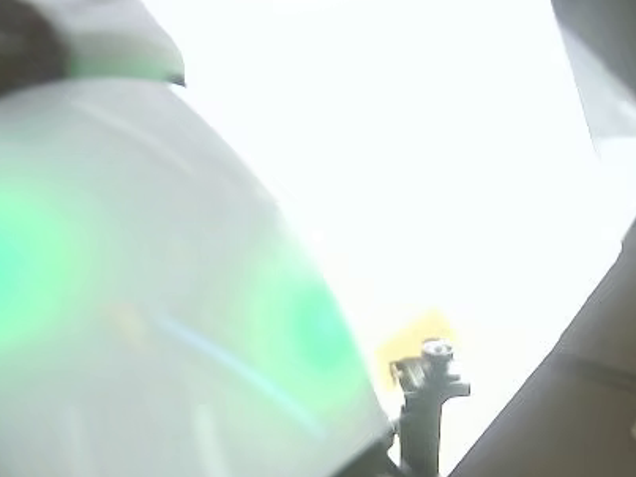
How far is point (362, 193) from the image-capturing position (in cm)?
45.0

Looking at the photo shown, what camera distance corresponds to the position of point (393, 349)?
12.75 inches

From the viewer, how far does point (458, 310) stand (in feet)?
1.774

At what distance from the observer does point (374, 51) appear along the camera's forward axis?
43.6 centimetres

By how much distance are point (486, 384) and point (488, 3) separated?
38.2 cm

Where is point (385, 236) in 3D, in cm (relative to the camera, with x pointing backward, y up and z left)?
(-47.2, 0.0, -5.9)

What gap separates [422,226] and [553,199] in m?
0.194

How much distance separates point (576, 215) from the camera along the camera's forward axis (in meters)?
0.626

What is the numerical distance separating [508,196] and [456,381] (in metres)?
0.313

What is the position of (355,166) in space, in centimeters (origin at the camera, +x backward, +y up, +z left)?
(-44.3, 5.6, -3.0)

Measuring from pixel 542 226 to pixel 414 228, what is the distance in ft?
0.625

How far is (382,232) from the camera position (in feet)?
1.540

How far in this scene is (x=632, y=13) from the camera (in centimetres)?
58.3

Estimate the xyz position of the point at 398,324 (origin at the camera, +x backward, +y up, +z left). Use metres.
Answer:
(-0.329, -0.055, -0.050)

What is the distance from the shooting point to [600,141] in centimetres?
63.3

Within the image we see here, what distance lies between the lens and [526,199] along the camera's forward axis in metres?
0.574

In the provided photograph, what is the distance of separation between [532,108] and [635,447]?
186.1 centimetres
